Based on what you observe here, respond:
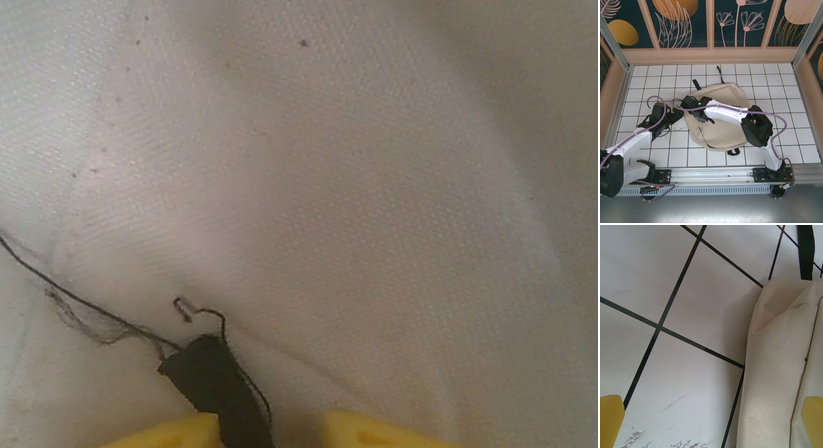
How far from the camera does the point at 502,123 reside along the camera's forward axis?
3.71 inches

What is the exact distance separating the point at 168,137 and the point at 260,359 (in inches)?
1.55

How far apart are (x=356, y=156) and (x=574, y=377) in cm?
5.7

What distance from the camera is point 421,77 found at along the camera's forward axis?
0.299ft

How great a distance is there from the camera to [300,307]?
0.09 meters

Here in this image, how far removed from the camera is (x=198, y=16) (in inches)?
3.32

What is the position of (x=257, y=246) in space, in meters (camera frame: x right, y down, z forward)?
(-0.007, 0.004, 0.090)

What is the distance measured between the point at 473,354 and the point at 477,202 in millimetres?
27

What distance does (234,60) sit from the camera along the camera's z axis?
0.283ft

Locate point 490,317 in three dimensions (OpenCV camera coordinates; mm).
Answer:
(33, 17, 98)

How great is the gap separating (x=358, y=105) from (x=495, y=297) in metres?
0.04

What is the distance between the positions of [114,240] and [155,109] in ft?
0.07

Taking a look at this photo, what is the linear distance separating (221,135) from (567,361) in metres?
0.07

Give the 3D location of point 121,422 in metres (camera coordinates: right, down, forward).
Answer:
(-0.030, 0.033, 0.088)

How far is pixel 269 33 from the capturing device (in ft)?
0.28

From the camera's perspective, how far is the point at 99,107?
0.08 m

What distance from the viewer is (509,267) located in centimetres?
9.7

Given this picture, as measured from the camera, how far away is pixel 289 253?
91 mm
